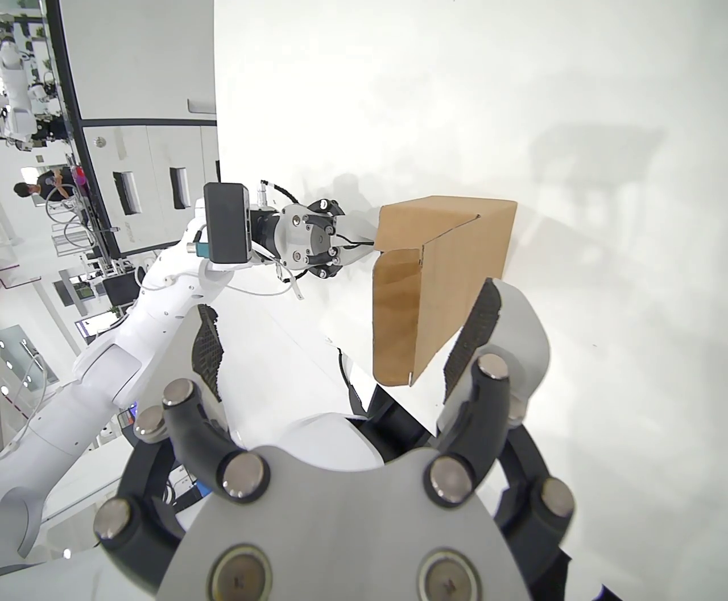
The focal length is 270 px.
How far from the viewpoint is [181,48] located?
603mm

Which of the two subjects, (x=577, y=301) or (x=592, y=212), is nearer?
(x=592, y=212)

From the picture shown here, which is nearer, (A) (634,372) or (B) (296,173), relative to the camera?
(A) (634,372)

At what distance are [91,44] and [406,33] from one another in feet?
2.199

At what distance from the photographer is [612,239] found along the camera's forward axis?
184mm

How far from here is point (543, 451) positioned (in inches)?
10.49

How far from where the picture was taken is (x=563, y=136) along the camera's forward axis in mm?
186

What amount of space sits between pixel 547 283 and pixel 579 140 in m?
0.109

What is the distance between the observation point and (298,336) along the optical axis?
193.1 centimetres

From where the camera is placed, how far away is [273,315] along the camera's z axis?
2.135 metres

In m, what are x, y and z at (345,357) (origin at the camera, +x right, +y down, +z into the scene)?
(-0.071, 0.414, 1.551)

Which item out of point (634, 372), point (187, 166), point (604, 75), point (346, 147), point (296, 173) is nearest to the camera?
point (604, 75)

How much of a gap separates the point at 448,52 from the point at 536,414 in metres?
0.344

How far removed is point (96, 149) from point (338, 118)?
63.5 cm

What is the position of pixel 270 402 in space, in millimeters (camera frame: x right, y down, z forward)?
(-896, 1214, 2750)

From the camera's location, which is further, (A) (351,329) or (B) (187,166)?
(B) (187,166)

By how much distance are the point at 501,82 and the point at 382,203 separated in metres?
0.156

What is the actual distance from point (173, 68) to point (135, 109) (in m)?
0.134

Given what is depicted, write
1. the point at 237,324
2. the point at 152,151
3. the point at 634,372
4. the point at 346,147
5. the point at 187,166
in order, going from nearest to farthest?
the point at 634,372, the point at 346,147, the point at 152,151, the point at 187,166, the point at 237,324

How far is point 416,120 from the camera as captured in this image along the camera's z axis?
259 millimetres

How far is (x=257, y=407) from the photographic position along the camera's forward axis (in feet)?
10.125

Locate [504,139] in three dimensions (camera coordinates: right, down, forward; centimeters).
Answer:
(11.8, -11.7, 21.3)

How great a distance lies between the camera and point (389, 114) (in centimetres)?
27.6
